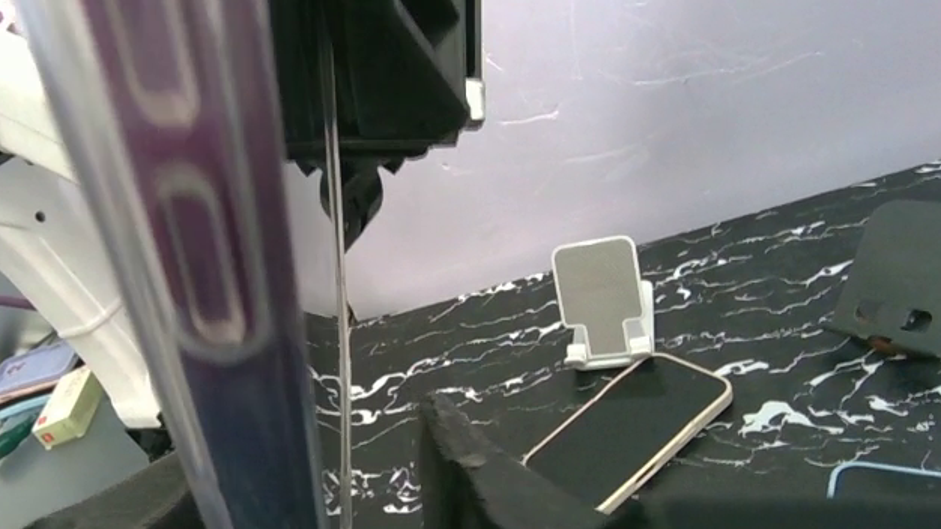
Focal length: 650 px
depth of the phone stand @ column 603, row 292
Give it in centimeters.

51.8

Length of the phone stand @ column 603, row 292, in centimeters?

10.5

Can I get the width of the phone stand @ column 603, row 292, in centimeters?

7.1

